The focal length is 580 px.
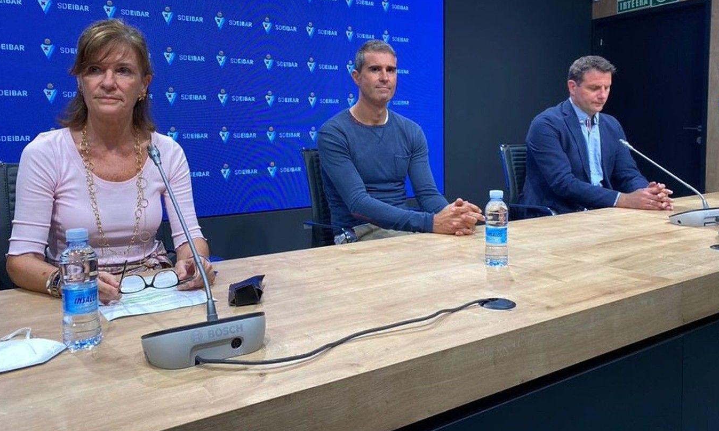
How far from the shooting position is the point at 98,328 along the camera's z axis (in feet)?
3.15

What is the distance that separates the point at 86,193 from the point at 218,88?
186cm

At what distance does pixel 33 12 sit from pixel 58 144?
154cm

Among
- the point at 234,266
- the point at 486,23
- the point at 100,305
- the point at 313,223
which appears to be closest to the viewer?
the point at 100,305

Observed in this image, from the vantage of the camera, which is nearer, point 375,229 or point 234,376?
point 234,376

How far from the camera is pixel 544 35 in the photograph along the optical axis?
5.06 meters

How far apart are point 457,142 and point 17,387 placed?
4020 mm

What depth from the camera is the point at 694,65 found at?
485cm

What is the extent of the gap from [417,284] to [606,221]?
111 centimetres

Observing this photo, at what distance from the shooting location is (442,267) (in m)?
1.42

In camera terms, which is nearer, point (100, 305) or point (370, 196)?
point (100, 305)

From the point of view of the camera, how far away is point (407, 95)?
4129 mm

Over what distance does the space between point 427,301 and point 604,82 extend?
2.10 meters

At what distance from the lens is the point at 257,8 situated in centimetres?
339

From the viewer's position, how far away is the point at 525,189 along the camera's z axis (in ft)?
9.64

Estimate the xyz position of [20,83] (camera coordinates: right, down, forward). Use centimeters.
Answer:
(-158, -62, 270)

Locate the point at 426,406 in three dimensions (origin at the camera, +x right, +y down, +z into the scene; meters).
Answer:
(0.10, 0.29, 0.87)

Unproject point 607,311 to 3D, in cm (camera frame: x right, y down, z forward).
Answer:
(47, 18, 109)

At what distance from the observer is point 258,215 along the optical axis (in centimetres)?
352

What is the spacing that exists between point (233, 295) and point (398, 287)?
0.34m

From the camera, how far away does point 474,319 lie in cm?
102

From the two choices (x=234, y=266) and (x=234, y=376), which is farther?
(x=234, y=266)

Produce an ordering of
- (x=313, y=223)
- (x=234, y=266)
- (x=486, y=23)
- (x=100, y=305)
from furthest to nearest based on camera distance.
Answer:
(x=486, y=23) → (x=313, y=223) → (x=234, y=266) → (x=100, y=305)
